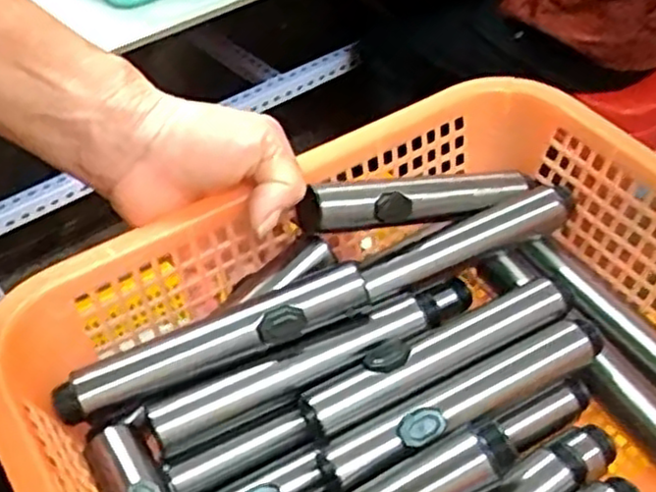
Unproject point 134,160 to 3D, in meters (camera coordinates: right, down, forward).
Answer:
(-0.091, -0.040, 0.351)

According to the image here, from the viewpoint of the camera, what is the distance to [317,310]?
0.35 metres

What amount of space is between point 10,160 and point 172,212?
1.53m

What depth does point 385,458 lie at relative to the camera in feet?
1.05

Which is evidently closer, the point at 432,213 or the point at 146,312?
the point at 146,312

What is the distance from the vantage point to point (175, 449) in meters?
0.34

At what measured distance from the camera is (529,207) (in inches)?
16.11

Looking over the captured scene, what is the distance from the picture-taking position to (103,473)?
320mm

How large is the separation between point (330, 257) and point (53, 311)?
0.453ft

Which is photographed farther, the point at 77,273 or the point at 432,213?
the point at 432,213

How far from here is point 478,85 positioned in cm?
42.5

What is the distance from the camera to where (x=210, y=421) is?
13.44 inches

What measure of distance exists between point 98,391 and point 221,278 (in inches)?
3.75

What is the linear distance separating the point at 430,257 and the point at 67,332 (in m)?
0.18

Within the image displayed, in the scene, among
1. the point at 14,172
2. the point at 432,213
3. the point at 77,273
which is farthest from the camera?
the point at 14,172

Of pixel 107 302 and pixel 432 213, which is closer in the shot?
pixel 107 302

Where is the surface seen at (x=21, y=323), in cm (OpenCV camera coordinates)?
(-13.5, 3.4, 32.9)

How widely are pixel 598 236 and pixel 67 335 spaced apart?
0.28m

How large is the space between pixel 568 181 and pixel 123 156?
24.4 cm

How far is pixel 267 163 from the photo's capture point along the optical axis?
1.175ft

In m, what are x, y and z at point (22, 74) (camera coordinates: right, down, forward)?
(-0.138, -0.078, 0.339)

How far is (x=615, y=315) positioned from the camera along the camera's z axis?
16.19 inches

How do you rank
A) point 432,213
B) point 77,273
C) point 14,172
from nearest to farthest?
point 77,273 < point 432,213 < point 14,172
